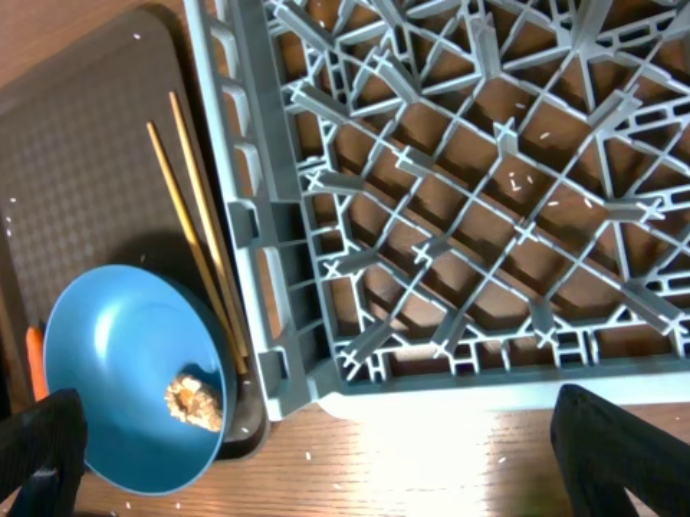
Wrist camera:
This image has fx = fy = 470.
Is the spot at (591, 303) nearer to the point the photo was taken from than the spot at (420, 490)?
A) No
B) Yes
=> B) Yes
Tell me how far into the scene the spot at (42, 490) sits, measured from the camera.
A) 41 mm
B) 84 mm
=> B) 84 mm
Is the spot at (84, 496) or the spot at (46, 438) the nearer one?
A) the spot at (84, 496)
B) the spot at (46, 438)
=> B) the spot at (46, 438)
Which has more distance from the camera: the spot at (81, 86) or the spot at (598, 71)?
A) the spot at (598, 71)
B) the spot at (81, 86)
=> B) the spot at (81, 86)
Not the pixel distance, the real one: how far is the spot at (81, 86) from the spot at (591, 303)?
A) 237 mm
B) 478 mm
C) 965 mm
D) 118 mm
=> B) 478 mm
